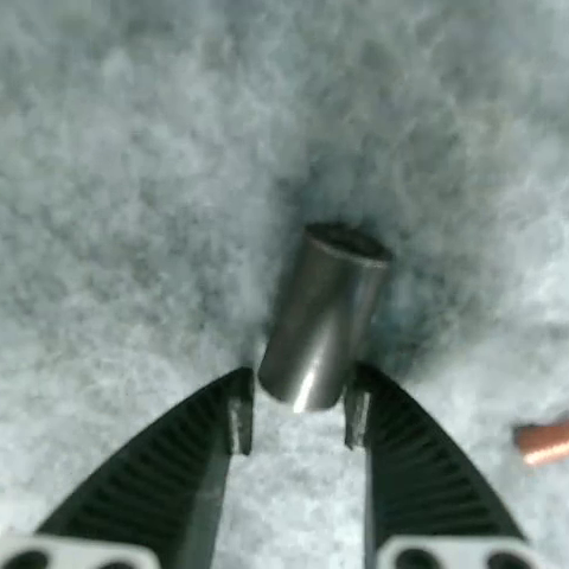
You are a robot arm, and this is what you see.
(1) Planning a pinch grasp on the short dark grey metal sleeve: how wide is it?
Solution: My estimate is 0.018 meters.
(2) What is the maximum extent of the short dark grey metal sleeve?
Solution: I'd say 0.037 meters.
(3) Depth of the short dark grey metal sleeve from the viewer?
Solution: It's about 0.100 meters away.
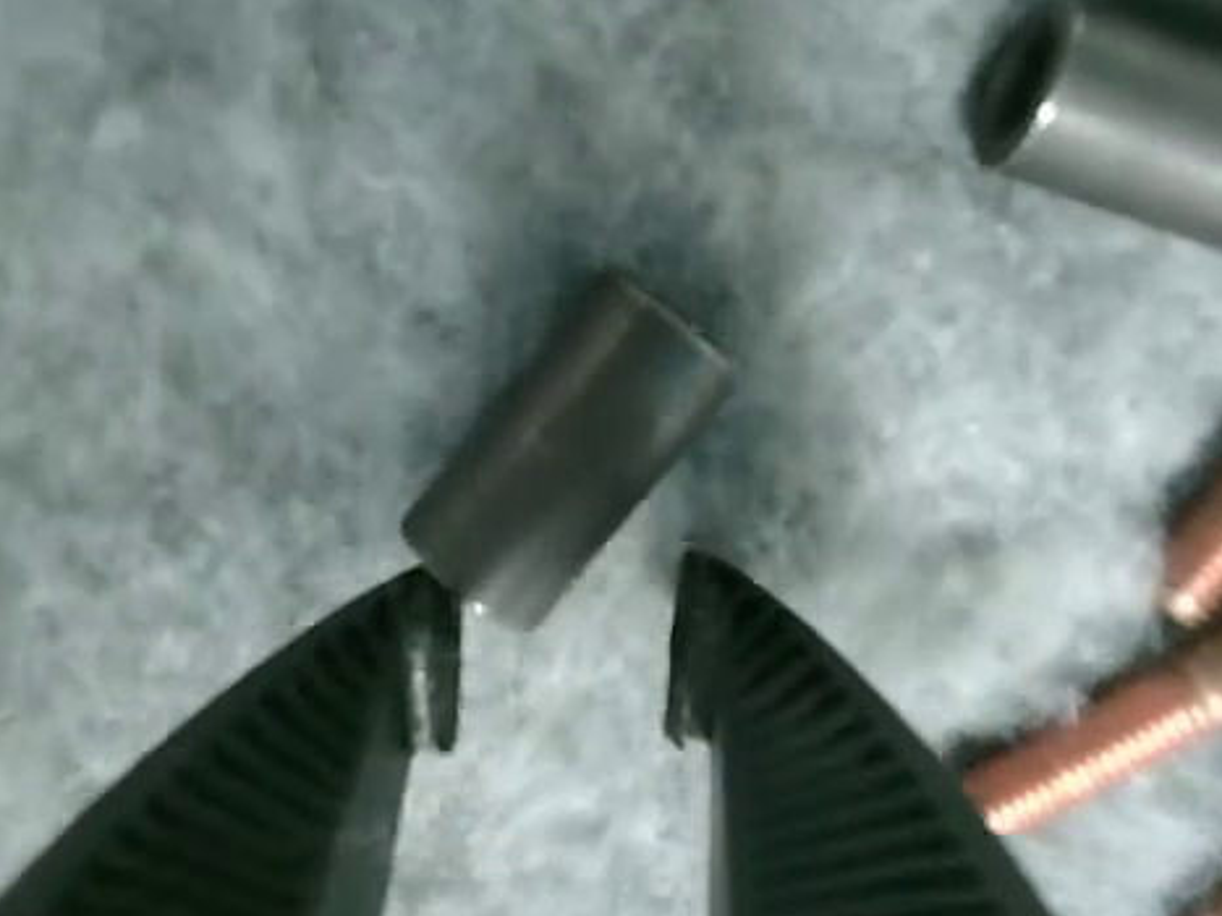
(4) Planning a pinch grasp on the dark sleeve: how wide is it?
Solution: My estimate is 0.017 meters.
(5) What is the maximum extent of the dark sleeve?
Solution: I'd say 0.035 meters.
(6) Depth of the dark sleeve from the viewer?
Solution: It's about 0.115 meters away.
